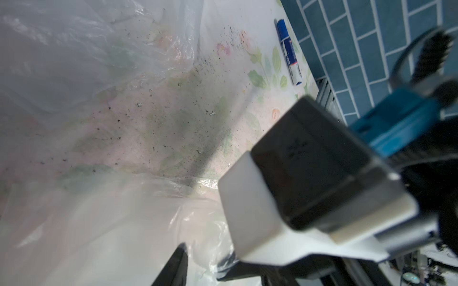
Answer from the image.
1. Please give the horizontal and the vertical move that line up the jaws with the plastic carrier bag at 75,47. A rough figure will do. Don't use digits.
Left: five inches; up: four inches.
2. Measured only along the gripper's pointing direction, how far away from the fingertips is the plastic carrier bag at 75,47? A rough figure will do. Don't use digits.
Four inches.
